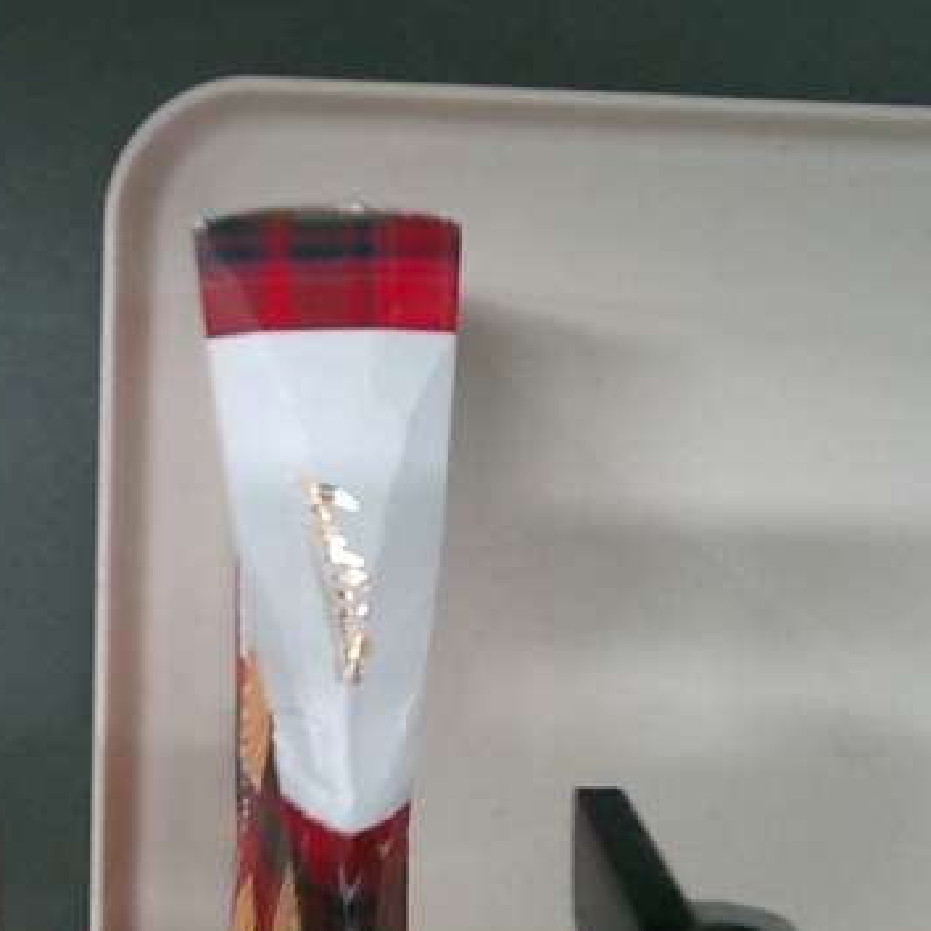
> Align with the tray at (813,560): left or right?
right
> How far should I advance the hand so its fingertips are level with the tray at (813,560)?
Looks like 0.095 m.
